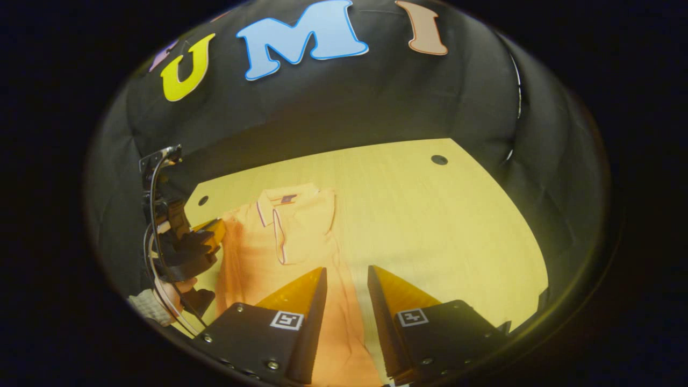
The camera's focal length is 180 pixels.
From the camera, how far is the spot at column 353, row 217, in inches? 14.6
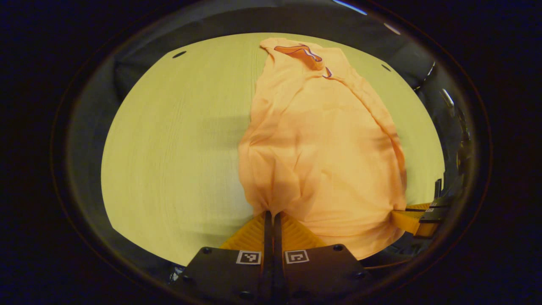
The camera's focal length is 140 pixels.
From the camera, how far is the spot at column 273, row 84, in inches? 7.2
